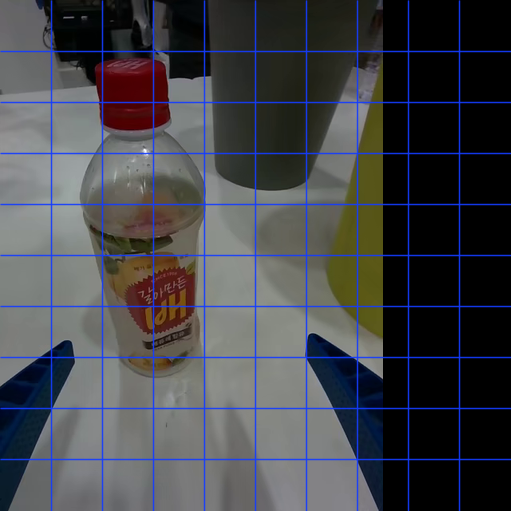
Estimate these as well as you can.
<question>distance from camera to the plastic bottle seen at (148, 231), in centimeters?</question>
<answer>15.1</answer>
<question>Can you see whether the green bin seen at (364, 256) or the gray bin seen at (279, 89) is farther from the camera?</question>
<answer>gray bin</answer>
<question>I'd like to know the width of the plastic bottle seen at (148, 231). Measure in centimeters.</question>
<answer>6.2</answer>
